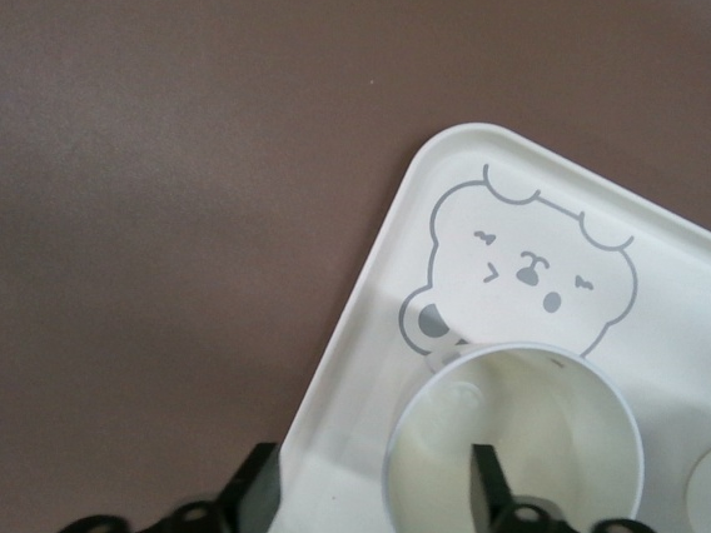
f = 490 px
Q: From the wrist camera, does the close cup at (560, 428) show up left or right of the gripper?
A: right
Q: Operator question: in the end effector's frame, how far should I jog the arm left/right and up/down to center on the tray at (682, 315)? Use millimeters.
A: right: 142 millimeters, then up: 49 millimeters
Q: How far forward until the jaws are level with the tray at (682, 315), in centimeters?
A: 6.9 centimeters
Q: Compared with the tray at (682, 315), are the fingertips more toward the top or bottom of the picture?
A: bottom
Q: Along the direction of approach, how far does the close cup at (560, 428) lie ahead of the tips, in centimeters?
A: 2.9 centimeters
